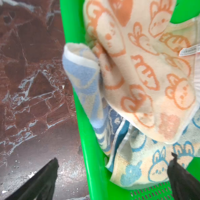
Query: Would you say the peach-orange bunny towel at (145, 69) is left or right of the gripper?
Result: Right
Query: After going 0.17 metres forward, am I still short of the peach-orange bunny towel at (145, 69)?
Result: Nope
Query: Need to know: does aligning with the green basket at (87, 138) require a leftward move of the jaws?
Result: Yep
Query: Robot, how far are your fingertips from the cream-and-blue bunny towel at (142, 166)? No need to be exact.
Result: 14 centimetres
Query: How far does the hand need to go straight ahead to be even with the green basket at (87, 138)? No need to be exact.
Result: 4 centimetres
